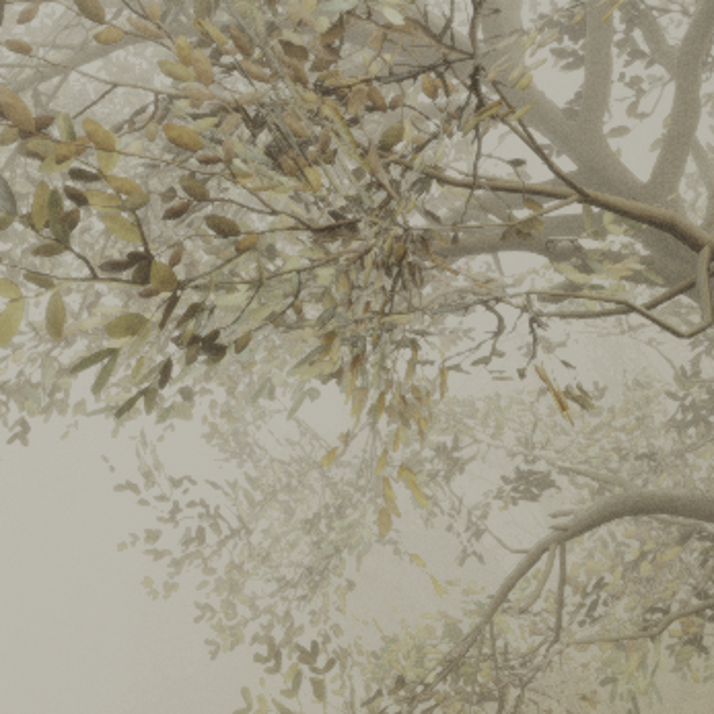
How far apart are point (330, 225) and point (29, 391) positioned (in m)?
3.46

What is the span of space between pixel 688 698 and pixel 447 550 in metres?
18.5

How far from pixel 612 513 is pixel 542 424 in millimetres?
3001

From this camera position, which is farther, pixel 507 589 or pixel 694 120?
pixel 507 589

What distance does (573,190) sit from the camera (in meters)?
3.45

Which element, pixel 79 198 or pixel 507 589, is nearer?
pixel 79 198

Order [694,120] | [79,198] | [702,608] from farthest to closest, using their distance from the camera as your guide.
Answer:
[702,608], [694,120], [79,198]

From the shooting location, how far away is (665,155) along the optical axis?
5.89m

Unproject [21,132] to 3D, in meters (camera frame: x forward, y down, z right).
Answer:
(2.52, -0.91, -1.35)

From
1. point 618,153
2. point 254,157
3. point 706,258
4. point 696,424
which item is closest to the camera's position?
point 254,157

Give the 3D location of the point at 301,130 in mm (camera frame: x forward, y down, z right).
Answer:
(2671, -960, -239)

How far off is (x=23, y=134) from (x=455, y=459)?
21.9 feet

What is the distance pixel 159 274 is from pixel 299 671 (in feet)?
16.1

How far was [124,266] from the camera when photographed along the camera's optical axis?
8.71ft

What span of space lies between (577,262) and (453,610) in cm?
2824

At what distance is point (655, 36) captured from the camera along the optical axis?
5.79m

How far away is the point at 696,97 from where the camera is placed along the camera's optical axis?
18.7 ft

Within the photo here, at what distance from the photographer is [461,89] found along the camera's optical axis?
8747mm

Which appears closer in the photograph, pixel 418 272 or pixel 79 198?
pixel 79 198

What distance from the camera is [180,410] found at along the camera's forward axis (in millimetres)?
3723
